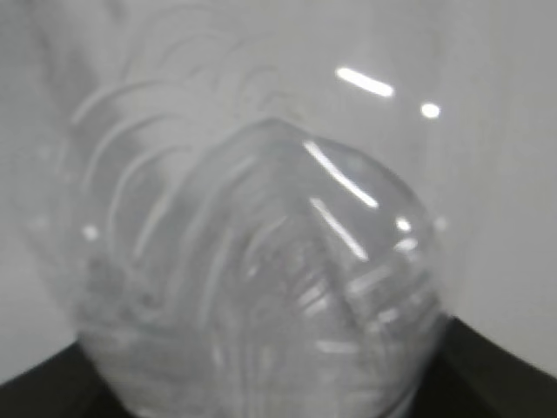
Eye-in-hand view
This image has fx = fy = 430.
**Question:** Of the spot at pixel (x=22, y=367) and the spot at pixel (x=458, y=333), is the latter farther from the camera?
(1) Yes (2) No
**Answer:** (2)

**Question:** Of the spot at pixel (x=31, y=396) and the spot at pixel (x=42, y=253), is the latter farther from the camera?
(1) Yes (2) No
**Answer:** (1)

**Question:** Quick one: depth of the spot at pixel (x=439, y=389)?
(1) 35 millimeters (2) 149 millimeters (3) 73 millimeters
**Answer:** (3)

